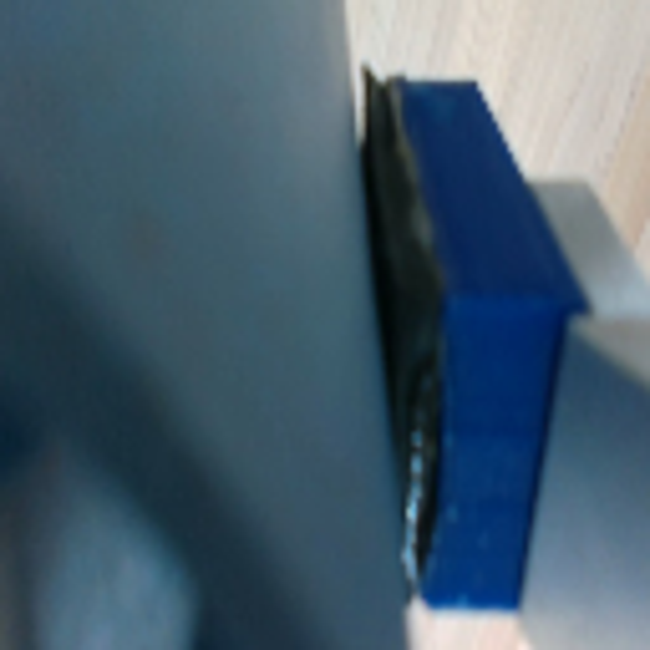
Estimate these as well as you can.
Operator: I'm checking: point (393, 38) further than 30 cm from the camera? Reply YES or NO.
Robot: YES.
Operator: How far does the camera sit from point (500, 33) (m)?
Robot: 0.524
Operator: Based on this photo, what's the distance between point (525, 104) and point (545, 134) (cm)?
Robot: 3.1
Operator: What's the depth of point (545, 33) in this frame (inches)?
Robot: 20.7
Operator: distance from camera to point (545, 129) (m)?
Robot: 0.562
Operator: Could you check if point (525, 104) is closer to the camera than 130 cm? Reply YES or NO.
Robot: YES.
